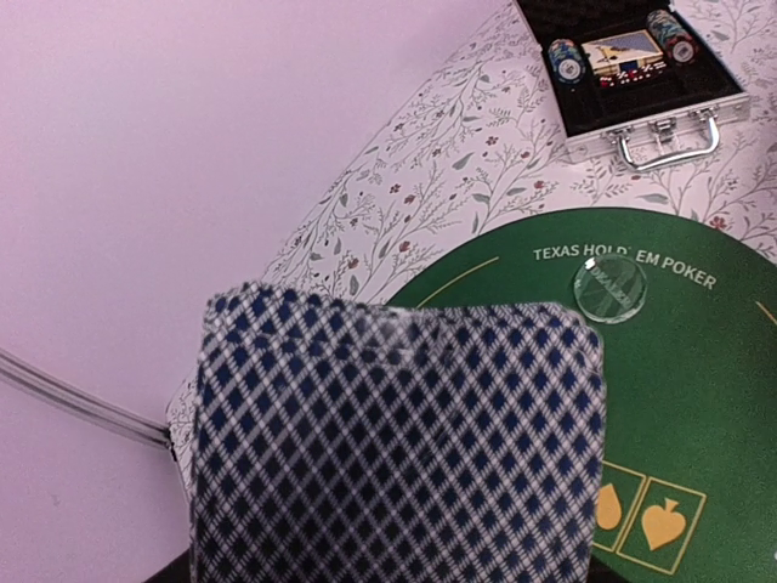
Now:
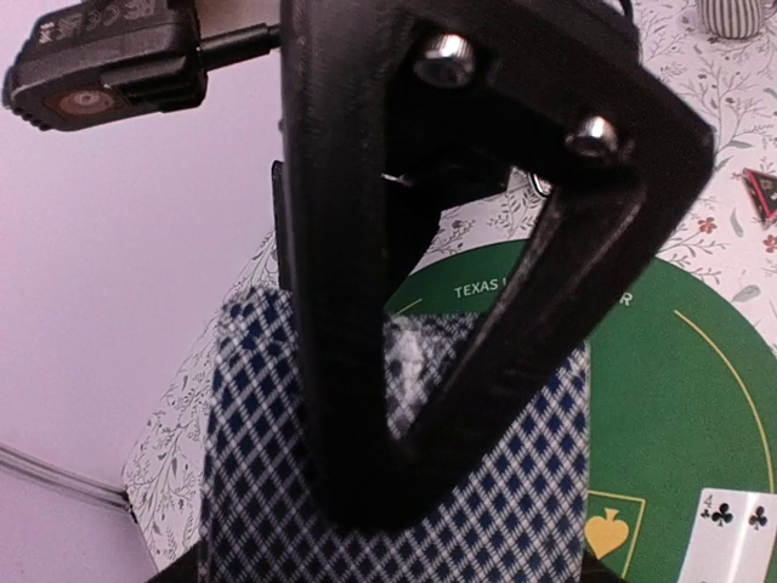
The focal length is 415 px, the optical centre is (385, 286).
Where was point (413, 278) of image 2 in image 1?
[489, 235]
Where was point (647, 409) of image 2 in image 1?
[720, 401]
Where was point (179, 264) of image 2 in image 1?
[243, 203]
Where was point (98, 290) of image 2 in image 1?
[158, 225]
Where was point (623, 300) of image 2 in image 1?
[707, 283]
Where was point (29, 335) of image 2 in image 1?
[83, 267]
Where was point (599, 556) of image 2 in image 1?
[652, 548]
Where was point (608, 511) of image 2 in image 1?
[668, 502]
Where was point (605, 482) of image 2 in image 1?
[667, 471]
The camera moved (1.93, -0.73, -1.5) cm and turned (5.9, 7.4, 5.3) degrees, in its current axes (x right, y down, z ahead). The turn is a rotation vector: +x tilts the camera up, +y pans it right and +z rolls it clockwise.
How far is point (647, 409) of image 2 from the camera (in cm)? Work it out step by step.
Match in image 1: (720, 401)
Lens distortion: too large to triangulate
Depth by eye ~ 24.2 cm
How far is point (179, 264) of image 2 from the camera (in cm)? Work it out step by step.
Match in image 1: (243, 203)
Lens distortion: too large to triangulate
Depth by eye ~ 56.6 cm
